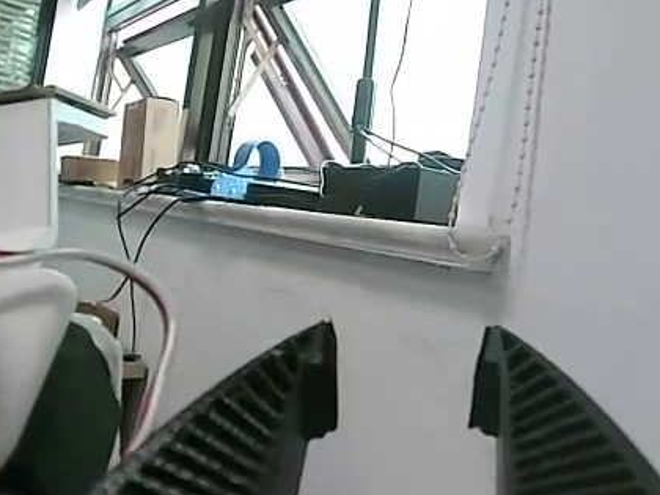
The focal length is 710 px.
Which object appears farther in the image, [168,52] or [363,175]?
[168,52]

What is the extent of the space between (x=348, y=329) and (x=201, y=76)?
86.7 centimetres

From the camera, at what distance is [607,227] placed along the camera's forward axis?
467 mm

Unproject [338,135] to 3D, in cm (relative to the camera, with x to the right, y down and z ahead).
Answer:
(1.5, -20.6, 130.3)

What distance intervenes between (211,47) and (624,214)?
3.644ft

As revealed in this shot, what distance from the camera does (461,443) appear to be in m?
0.563

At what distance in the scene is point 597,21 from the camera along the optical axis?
492 millimetres

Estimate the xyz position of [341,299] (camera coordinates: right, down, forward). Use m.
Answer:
(0.012, 0.052, 0.719)

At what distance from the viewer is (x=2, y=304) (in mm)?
105

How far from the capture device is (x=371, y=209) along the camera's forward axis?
692 millimetres

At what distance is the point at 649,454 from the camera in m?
0.429

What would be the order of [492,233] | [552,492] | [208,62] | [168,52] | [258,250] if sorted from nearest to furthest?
[552,492] < [492,233] < [258,250] < [208,62] < [168,52]

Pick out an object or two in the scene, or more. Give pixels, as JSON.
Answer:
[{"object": "window", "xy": [340, 29]}]

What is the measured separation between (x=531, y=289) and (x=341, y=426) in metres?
0.266

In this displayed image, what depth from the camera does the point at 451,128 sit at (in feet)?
2.763

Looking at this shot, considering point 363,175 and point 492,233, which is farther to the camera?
point 363,175

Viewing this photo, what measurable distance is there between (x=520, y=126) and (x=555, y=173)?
0.055 metres

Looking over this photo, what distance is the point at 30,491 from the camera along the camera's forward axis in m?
0.101
